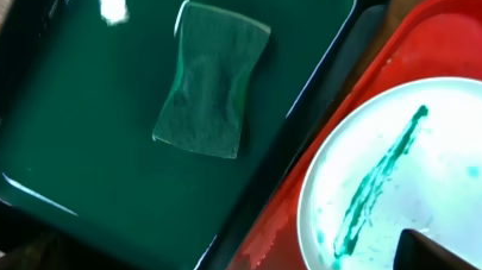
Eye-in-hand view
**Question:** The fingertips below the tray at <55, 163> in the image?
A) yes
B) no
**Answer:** A) yes

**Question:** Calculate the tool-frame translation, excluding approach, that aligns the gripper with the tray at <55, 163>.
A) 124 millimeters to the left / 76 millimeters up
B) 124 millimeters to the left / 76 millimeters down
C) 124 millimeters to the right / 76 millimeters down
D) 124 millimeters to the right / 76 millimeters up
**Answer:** B) 124 millimeters to the left / 76 millimeters down

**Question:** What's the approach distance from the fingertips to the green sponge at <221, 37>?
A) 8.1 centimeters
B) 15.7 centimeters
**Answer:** B) 15.7 centimeters

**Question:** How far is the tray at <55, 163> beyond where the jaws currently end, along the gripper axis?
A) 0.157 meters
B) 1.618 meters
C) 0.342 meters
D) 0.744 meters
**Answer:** A) 0.157 meters

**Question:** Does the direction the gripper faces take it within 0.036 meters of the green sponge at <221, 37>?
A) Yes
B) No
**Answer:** A) Yes

